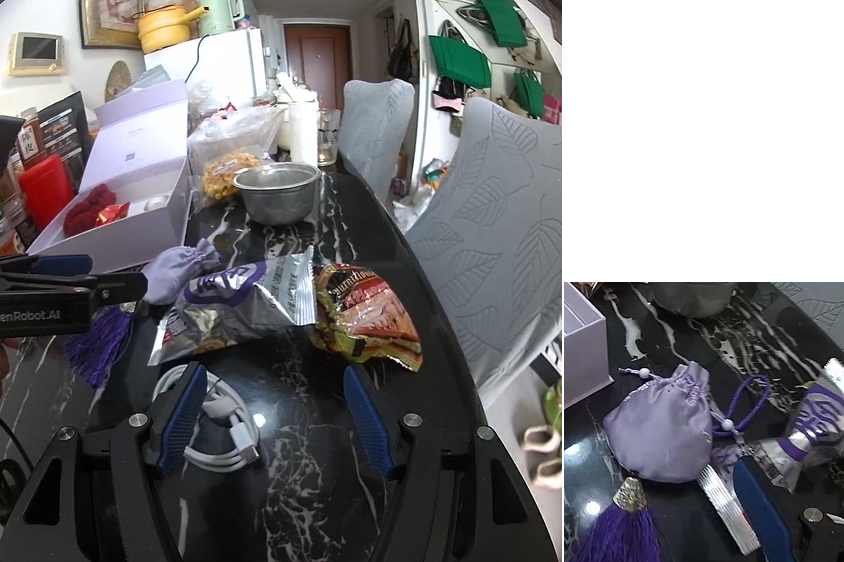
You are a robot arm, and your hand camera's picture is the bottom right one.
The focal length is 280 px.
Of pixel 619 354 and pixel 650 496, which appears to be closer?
pixel 650 496

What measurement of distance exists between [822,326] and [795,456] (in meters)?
0.43

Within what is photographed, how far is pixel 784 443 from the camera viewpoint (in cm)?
14.0

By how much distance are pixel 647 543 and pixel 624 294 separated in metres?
0.22

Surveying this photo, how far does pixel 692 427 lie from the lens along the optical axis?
0.15 metres

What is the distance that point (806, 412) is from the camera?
0.15 m

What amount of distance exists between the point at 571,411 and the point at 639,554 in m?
0.10

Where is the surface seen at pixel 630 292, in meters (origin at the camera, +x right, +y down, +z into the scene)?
(-0.070, -0.127, 0.249)

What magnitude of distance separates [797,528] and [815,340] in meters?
0.24

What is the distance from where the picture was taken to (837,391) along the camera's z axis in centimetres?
15.9

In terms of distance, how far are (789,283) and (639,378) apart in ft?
1.46

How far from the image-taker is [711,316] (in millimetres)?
244

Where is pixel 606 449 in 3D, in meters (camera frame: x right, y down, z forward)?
(-0.059, 0.018, 0.164)

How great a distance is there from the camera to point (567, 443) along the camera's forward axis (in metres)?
0.16

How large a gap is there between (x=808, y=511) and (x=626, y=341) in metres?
0.19

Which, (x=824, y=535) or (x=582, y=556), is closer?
(x=824, y=535)

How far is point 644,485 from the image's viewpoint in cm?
15.9

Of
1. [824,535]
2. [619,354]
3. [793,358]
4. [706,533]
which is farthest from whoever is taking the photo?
[793,358]

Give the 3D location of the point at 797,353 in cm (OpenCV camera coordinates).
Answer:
(9.3, -6.2, 25.5)

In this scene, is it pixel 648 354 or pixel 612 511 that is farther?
pixel 648 354

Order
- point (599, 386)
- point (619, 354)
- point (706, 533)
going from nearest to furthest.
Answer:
point (706, 533) → point (599, 386) → point (619, 354)

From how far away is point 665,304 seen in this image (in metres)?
0.23

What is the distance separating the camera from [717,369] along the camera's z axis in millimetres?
219
